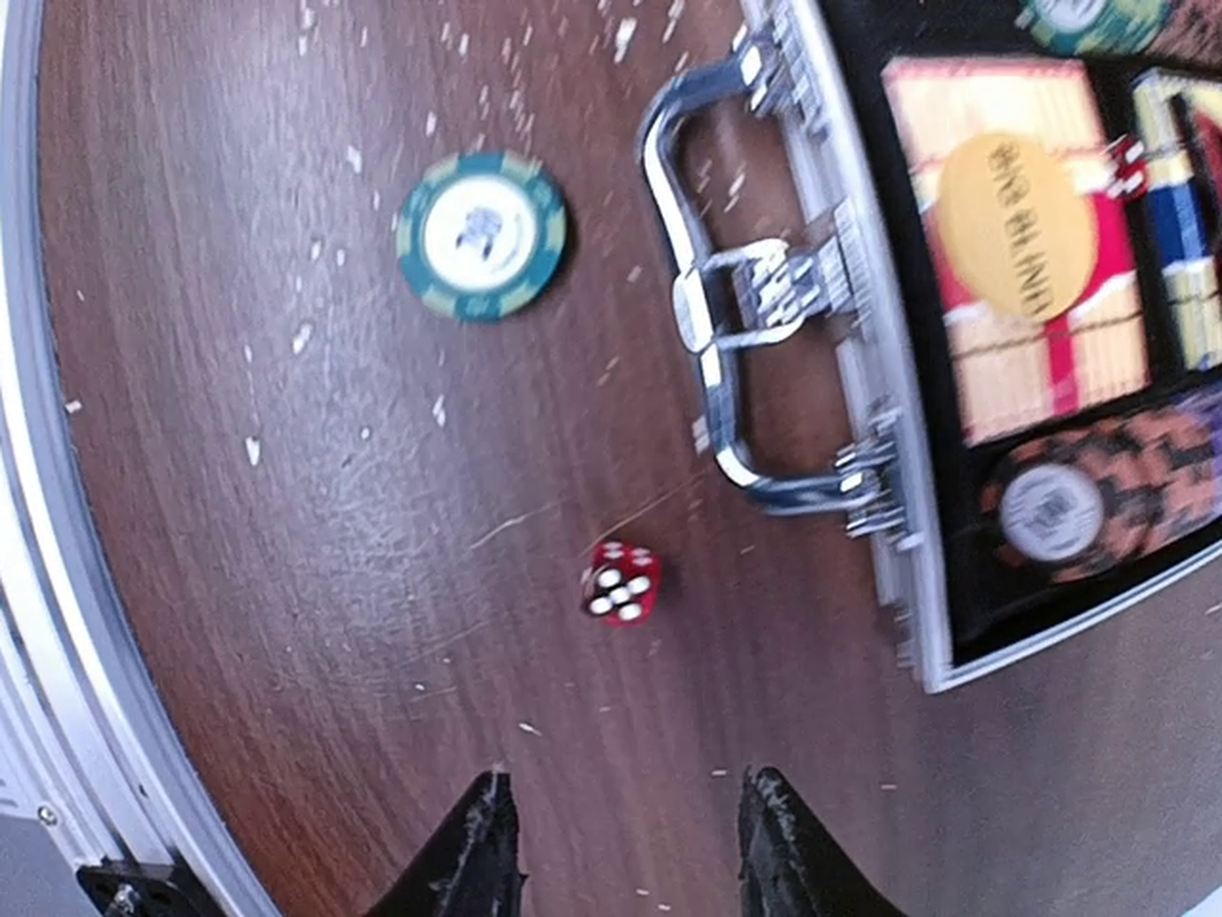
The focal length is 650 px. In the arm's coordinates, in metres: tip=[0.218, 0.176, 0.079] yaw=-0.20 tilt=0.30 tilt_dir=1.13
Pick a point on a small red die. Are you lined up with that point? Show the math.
Small red die: pixel (621, 581)
Where the gripper would land: (609, 629)
Offset right in the picture ≈ 0.003 m
Offset up in the picture ≈ 0.018 m
Picture right, in the arm's axes = (cos(yaw), sin(yaw)) = (cos(-0.20), sin(-0.20)) = (0.980, -0.199)
Picture up, in the arm's axes = (-sin(yaw), cos(yaw)) = (0.199, 0.980)
Move = offset right · picture right + offset up · picture up = 0.003 · (0.980, -0.199) + 0.018 · (0.199, 0.980) = (0.007, 0.017) m
Target = tip + move = (0.218, 0.176) + (0.007, 0.017) = (0.225, 0.193) m
Distance to move = √(0.007² + 0.017²) = 0.018 m
Lined up (within 0.02 m)? 0.018 < 0.02, so yes
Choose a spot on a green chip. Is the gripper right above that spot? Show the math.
Green chip: pixel (482, 230)
Where the gripper would land: (609, 629)
Offset right in the picture ≈ -0.027 m
Offset up in the picture ≈ 0.100 m
Picture right, in the arm's axes = (cos(yaw), sin(yaw)) = (cos(-0.20), sin(-0.20)) = (0.980, -0.199)
Picture up, in the arm's axes = (-sin(yaw), cos(yaw)) = (0.199, 0.980)
Move = offset right · picture right + offset up · picture up = -0.027 · (0.980, -0.199) + 0.100 · (0.199, 0.980) = (-0.007, 0.103) m
Target = tip + move = (0.218, 0.176) + (-0.007, 0.103) = (0.211, 0.279) m
Distance to move = √((-0.007)² + 0.103²) = 0.103 m
Lined up (within 0.02 m)? 0.103 ≥ 0.02, so no
